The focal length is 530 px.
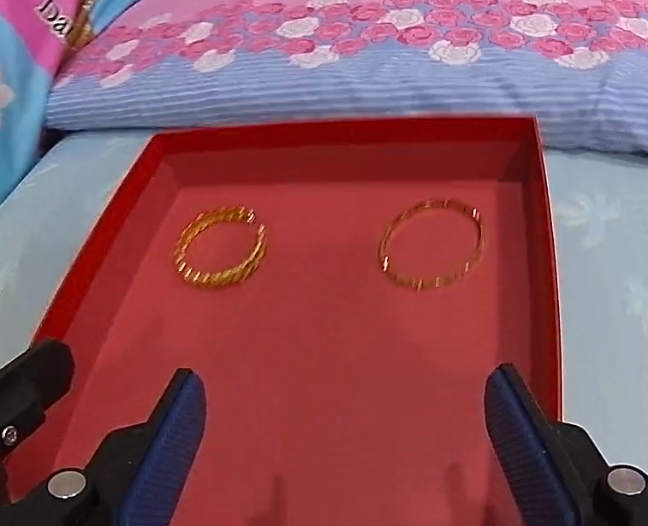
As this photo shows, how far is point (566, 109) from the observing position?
0.948 ft

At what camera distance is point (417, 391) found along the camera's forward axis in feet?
0.76

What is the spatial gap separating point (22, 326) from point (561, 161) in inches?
14.50

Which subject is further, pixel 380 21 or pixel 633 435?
pixel 380 21

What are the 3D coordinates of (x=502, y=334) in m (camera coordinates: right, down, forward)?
(0.084, 0.034, 0.239)

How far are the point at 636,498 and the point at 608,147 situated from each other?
282 mm

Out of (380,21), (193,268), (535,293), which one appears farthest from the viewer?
(380,21)

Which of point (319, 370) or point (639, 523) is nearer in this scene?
point (639, 523)

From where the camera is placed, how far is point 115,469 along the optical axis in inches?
3.20

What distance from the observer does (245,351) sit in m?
0.27

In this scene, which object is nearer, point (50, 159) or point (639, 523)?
point (639, 523)

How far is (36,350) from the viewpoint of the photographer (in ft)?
0.44

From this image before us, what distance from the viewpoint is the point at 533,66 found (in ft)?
1.04

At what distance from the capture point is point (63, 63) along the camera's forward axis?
1.625 ft

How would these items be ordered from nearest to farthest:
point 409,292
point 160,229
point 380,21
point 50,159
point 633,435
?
1. point 633,435
2. point 409,292
3. point 160,229
4. point 380,21
5. point 50,159

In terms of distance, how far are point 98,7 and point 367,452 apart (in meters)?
0.57

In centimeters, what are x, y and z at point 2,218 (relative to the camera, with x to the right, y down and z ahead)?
(-28.3, -3.7, 40.4)

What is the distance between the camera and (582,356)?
0.727 feet

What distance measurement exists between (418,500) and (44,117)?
1.549 feet

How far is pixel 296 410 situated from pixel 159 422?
15.0cm

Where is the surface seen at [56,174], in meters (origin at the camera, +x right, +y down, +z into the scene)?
(-0.240, -0.077, 0.429)

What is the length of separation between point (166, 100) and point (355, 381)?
0.932 ft

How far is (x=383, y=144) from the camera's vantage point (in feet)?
0.99
